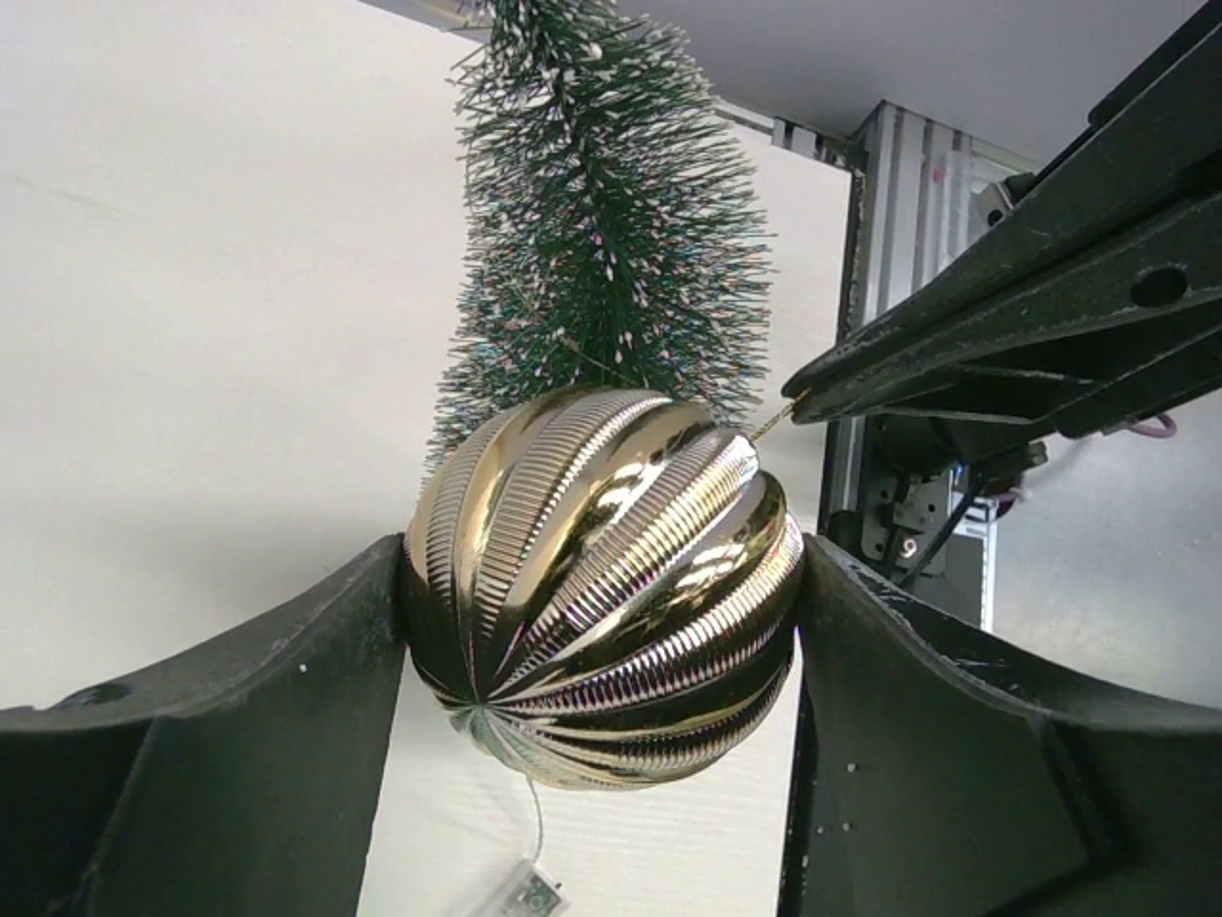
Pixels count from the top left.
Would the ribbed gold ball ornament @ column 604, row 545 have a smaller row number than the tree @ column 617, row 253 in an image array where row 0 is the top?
No.

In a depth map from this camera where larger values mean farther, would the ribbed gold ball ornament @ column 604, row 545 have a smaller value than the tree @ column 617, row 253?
Yes.

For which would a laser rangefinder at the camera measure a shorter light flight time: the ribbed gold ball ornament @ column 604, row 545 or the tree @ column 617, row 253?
The ribbed gold ball ornament.

